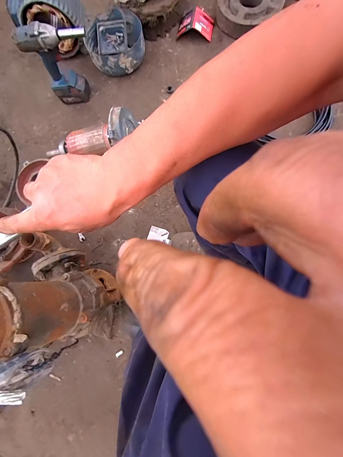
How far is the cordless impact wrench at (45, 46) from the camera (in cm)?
71.7
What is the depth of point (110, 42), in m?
0.763
